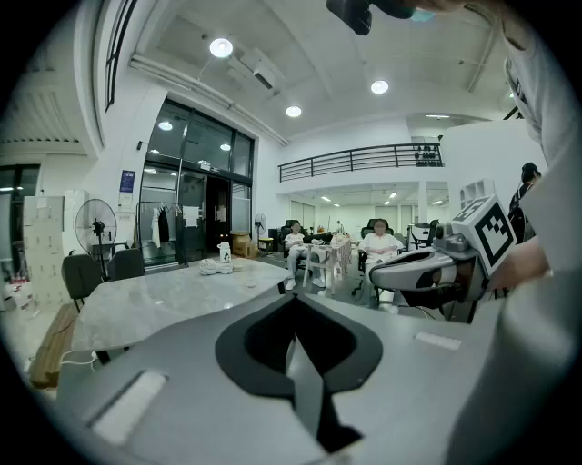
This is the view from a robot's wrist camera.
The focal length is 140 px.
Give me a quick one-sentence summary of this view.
A fisheye wrist-camera view of a bright, high-ceilinged workspace, with dark gripper jaws in front, a handheld device with a black-and-white marker on the right, and people seated in the background.
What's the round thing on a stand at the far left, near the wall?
An electric fan
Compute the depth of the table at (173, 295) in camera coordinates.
Roughly 48 cm.
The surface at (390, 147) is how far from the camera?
Approximately 347 cm.
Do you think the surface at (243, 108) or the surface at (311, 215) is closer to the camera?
Going with the surface at (243, 108).
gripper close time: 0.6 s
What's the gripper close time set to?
0.6 s
